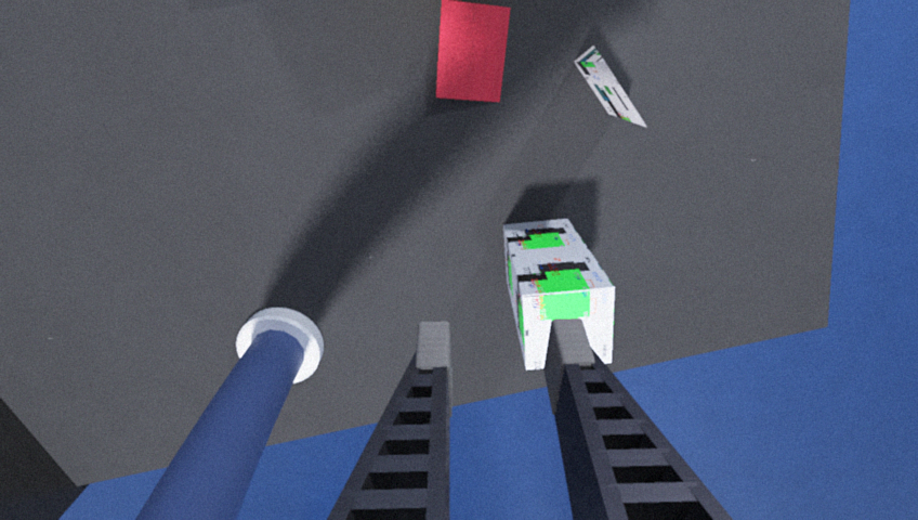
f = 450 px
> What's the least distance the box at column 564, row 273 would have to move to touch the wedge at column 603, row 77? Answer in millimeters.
~104 millimeters
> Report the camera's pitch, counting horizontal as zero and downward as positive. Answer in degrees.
~66°
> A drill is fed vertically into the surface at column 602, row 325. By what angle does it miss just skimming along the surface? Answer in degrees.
~90°
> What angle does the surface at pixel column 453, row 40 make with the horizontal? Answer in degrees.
~11°
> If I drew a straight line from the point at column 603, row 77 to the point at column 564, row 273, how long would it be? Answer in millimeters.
~151 millimeters
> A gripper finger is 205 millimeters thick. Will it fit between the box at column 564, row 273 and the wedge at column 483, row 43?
No
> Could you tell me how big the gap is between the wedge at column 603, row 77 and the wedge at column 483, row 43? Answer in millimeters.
~61 millimeters
